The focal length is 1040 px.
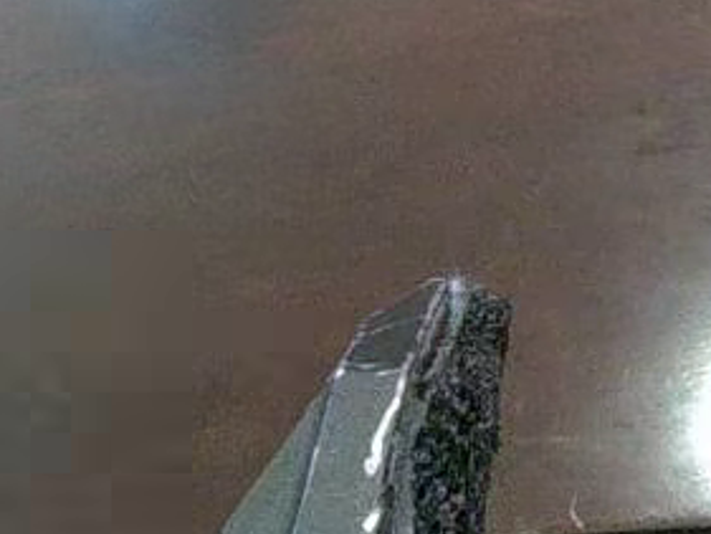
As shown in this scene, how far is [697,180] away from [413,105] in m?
0.094

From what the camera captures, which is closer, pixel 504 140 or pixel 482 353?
pixel 482 353

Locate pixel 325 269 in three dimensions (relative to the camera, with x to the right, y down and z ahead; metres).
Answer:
(-0.007, 0.001, 0.272)

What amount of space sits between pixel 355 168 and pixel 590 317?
93mm

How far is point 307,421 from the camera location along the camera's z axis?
3.34 inches

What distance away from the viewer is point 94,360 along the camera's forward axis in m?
0.279

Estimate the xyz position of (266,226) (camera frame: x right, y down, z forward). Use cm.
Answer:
(-2.4, -1.1, 29.2)

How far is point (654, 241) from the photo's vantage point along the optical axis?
9.48 inches

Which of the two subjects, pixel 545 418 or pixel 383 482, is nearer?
pixel 383 482

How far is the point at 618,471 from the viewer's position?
0.202 m

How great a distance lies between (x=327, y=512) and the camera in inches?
2.98

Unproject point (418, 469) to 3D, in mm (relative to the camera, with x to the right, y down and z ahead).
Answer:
(5, 16, 81)

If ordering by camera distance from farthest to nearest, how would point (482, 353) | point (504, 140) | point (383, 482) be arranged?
point (504, 140) → point (482, 353) → point (383, 482)

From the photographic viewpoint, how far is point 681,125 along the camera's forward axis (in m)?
0.263

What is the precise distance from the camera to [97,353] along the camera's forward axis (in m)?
0.280

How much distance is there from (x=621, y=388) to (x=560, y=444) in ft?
0.059

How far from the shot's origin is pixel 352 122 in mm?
311

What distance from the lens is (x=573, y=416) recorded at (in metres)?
0.215

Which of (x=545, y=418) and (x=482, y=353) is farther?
(x=545, y=418)

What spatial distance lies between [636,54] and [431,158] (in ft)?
0.223

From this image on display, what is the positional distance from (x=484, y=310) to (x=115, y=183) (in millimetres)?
243

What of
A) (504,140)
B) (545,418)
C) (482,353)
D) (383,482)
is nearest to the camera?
(383,482)

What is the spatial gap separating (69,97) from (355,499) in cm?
32.5
